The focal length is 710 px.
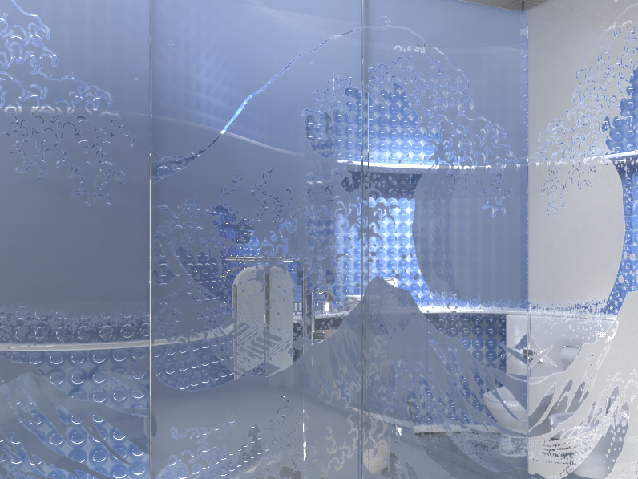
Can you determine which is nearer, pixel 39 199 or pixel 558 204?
pixel 39 199

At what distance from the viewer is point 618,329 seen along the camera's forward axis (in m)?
3.41

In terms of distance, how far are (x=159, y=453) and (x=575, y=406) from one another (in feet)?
6.82

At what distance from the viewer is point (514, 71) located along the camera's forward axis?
3983 mm

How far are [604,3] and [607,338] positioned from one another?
1628 mm

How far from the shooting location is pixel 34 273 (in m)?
2.89

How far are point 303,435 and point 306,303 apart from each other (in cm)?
63

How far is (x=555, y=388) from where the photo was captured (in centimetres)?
376

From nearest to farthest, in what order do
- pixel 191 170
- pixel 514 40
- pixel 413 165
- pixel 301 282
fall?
pixel 191 170, pixel 301 282, pixel 413 165, pixel 514 40

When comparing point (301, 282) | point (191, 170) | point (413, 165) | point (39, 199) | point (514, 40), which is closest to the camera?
point (39, 199)

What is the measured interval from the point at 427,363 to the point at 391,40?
1.66m

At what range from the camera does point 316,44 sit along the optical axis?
347cm

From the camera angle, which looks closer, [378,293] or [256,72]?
[256,72]

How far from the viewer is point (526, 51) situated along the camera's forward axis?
4.03 meters

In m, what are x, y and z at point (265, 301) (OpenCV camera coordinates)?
(-0.25, 0.29, 3.32)

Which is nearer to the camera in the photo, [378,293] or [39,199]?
[39,199]

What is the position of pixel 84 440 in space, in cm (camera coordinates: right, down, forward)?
(-99, 85, 296)

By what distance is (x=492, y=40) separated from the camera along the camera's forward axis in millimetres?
3921

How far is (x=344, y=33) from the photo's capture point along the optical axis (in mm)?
3535

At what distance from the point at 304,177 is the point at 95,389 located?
1352 mm

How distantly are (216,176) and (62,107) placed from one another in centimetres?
71

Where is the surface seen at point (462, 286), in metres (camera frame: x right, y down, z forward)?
(0.76, 0.25, 3.80)

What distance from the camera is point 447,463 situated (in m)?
3.73
